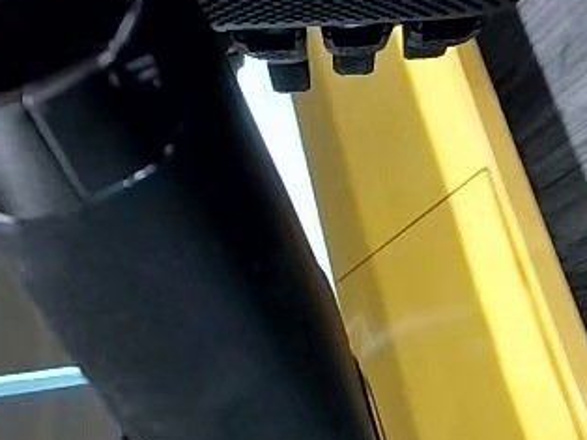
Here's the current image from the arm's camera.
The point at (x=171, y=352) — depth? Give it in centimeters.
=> 7 cm
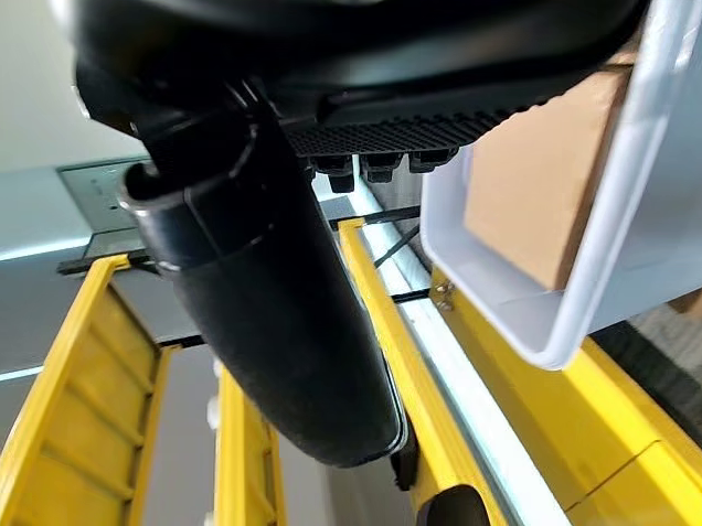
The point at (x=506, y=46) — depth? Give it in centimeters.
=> 5 cm
